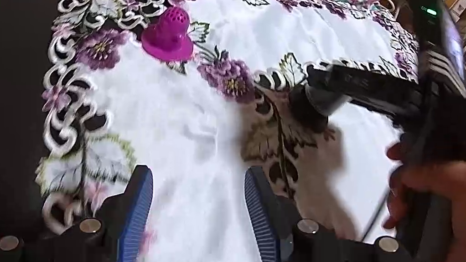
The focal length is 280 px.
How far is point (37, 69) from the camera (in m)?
0.232
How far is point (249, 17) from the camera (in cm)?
36.9
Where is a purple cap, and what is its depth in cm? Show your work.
Location: (170, 35)
Edges: (162, 12), (170, 63)
Size in pixels = √((170 - 162)² + (63 - 12)²) = 52 px
Real size ≈ 5.1 cm
Distance from the camera = focal length × real size / size in pixels = 280 × 5.1 / 52 = 27.5 cm
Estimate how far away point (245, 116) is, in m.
0.265
